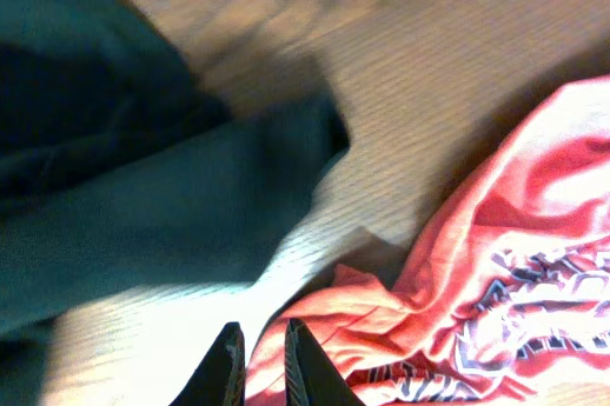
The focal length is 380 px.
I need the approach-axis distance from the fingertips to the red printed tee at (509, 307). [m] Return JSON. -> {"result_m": 0.136}
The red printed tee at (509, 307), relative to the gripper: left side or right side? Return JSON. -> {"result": "right"}
